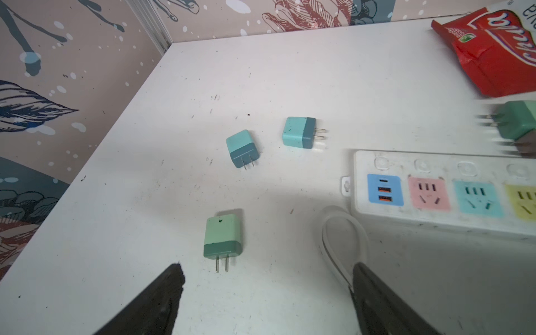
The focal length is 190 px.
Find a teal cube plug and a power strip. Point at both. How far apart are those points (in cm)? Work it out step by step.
Teal cube plug: at (241, 145), depth ≈ 28.9 cm
Power strip: at (471, 193), depth ≈ 19.3 cm
Gap across the image ≈ 25.7 cm
Depth gap = 28.9 − 19.3 = 9.6 cm
Total distance = √(gap across the image² + depth gap²) = √(25.7² + 9.6²) = 27.4 cm
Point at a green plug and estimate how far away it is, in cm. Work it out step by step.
Position in the image: (222, 246)
Opposite edges: (204, 244), (241, 241)
Apparent size = √((241 − 204)² + (244 − 241)²) = 37 px
Actual size ≈ 4.6 cm
Depth = focal length × actual size / apparent size = 190 × 4.6 / 37 = 23.6 cm
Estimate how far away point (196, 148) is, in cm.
34.3
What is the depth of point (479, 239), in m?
0.198
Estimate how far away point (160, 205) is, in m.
0.301
